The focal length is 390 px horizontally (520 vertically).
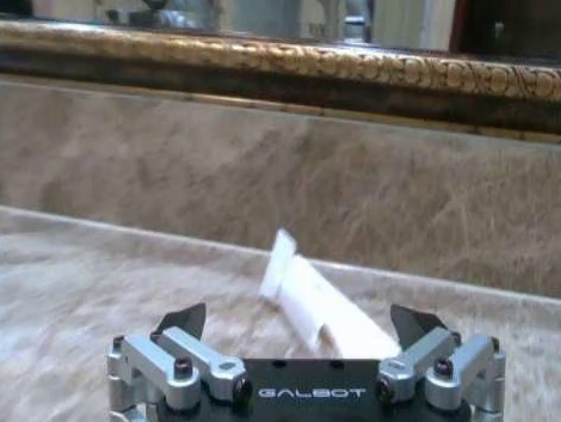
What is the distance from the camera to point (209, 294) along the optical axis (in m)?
0.375

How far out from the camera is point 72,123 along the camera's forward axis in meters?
0.456

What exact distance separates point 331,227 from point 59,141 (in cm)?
33.4

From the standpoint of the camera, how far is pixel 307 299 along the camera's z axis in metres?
0.323

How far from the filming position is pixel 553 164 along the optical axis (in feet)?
1.196

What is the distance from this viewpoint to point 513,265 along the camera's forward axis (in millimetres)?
388

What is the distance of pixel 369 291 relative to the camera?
390mm

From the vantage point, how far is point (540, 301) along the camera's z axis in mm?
387

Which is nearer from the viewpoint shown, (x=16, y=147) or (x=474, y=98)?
(x=474, y=98)

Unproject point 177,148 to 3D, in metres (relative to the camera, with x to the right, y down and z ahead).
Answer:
(-0.117, -0.053, 0.437)

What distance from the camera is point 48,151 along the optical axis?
47.0 cm

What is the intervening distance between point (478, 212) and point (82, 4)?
221.4cm

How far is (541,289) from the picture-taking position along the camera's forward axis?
1.271ft

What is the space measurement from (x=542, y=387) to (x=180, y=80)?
39.2 cm

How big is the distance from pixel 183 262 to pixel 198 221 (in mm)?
44

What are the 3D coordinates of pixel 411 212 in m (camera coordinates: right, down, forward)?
(0.134, 0.001, 0.399)

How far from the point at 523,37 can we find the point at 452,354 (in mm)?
1133

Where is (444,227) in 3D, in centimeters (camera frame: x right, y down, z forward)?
(16.7, 1.2, 39.5)

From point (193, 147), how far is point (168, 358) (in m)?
0.313
